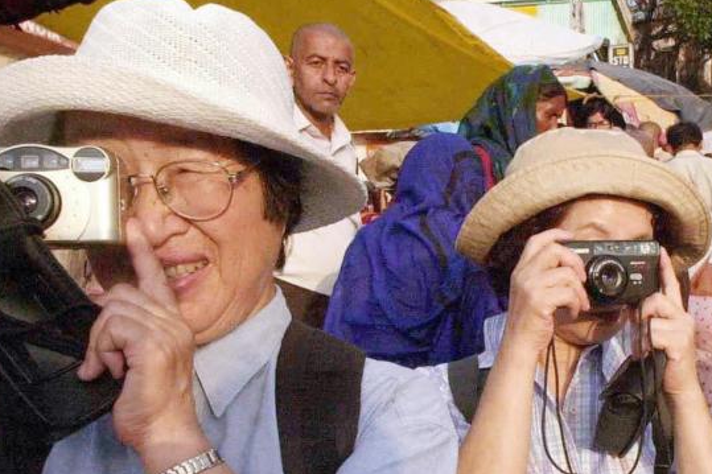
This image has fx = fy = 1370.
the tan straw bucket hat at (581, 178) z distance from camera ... 148.2 cm.
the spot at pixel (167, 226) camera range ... 117.4 cm.
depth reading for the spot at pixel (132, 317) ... 104.0 cm.
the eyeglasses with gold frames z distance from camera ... 119.3 cm.
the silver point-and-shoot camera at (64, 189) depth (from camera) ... 109.3 cm.
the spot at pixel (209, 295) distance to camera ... 119.6 cm.
